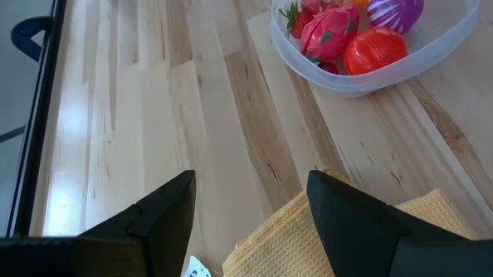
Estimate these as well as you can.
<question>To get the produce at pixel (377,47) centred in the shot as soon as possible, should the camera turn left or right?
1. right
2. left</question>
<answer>1</answer>
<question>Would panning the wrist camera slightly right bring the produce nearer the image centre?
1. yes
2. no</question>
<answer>1</answer>
